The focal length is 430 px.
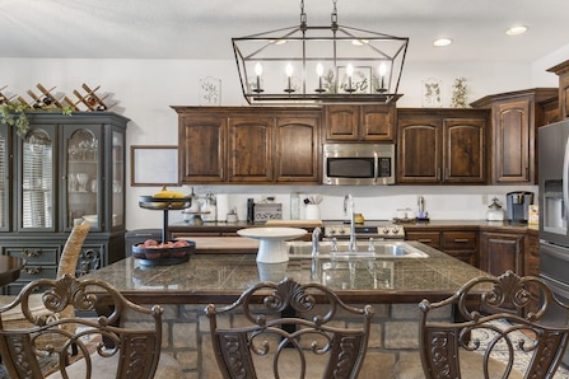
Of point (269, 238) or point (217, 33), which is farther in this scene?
point (217, 33)

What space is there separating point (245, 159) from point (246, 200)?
582 millimetres

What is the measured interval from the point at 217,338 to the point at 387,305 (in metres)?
0.81

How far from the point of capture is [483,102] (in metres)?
4.63

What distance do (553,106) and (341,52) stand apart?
217 centimetres

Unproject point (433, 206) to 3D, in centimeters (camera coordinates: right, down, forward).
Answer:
(177, 21, 500)

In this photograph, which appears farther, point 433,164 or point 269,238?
point 433,164

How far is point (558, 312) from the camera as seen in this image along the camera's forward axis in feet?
10.1

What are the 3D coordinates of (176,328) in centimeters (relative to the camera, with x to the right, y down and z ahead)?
(-45, 59, 181)

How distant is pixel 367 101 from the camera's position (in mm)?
2659

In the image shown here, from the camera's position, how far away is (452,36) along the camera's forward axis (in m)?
4.08

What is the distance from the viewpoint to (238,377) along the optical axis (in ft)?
4.18

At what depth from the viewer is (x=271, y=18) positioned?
12.3ft

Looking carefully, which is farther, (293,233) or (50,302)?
(293,233)

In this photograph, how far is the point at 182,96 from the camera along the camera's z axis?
16.7 ft

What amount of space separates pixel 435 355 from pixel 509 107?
3856mm

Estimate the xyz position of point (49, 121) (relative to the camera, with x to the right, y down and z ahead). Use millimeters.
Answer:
(-2391, -688, 4569)

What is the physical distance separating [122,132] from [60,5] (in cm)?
160

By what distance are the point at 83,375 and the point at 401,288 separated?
1172mm

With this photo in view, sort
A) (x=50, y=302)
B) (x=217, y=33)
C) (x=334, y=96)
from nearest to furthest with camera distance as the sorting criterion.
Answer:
(x=50, y=302)
(x=334, y=96)
(x=217, y=33)

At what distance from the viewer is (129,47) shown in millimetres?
4630

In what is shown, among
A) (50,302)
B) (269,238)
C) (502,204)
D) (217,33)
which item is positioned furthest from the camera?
(502,204)

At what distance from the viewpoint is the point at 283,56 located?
4.81 m
